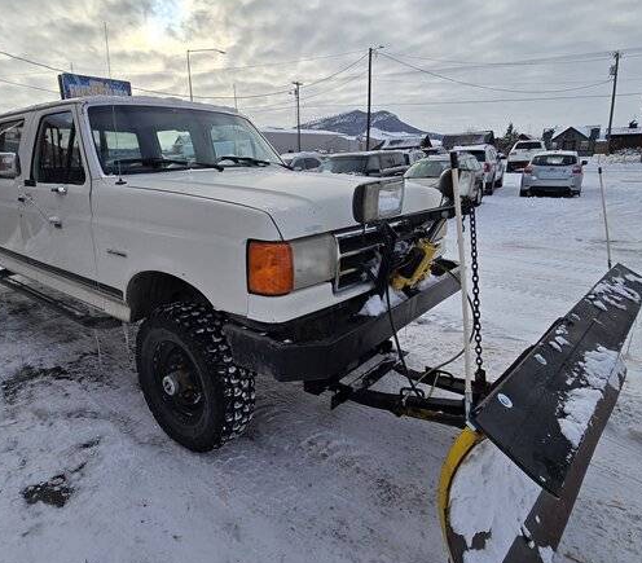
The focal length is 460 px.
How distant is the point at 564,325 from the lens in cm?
266

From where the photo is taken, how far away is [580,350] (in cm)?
249

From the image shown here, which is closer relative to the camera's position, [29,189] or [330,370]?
[330,370]

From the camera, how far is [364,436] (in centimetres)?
295

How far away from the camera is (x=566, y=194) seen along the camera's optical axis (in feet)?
48.0

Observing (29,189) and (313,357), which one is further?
(29,189)

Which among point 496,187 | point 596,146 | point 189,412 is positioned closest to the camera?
point 189,412

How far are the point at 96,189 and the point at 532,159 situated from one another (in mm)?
14854

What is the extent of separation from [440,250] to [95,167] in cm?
252

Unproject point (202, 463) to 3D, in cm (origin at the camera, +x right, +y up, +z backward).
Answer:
(-70, -106, -266)

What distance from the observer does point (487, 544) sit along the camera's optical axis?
1.71 meters

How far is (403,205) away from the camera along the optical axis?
2.90 metres

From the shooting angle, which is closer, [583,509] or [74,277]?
[583,509]

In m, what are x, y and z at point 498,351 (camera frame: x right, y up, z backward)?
(1.49, -0.59, -4.06)

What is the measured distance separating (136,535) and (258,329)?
44.4 inches

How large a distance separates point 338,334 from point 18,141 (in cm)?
356

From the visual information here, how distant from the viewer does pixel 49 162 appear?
3484mm

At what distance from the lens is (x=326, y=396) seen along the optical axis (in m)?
3.45

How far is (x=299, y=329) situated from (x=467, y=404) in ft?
2.71

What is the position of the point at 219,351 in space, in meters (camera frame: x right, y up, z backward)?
(-0.56, -0.38, -2.48)

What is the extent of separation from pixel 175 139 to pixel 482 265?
491 centimetres

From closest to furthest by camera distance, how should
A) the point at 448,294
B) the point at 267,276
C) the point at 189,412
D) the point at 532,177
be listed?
the point at 267,276 < the point at 189,412 < the point at 448,294 < the point at 532,177

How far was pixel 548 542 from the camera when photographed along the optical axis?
1.83 metres
